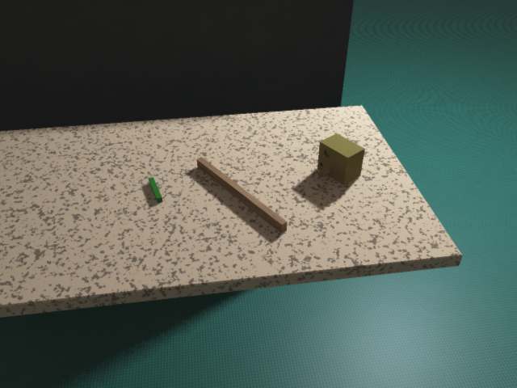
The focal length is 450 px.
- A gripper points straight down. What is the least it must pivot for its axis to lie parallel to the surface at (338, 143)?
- 90°
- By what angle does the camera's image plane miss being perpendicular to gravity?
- 51°
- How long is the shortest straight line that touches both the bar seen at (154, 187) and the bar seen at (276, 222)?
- 10.3 centimetres
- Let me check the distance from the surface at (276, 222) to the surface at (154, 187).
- 27.6 centimetres
